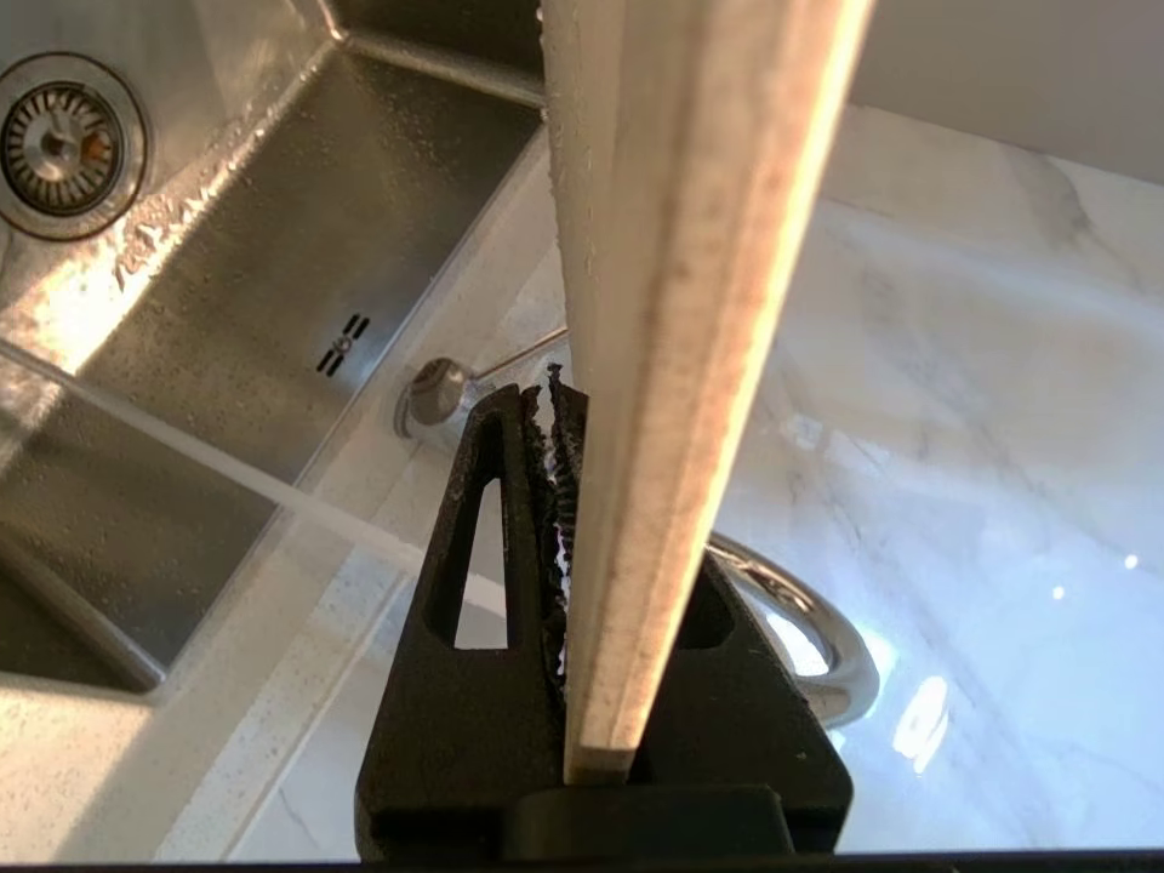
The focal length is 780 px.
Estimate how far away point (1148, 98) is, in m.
0.537
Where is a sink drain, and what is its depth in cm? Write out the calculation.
Pixel: (58, 119)
Edges: (60, 55), (60, 239)
Span in pixels = 239 - 55 = 184 px
Actual span ≈ 11.4 cm
Distance from the camera = focal length · actual span / span in pixels = 780 · 11.4 / 184 = 48.3 cm
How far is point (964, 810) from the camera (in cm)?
45.0
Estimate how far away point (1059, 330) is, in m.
0.553
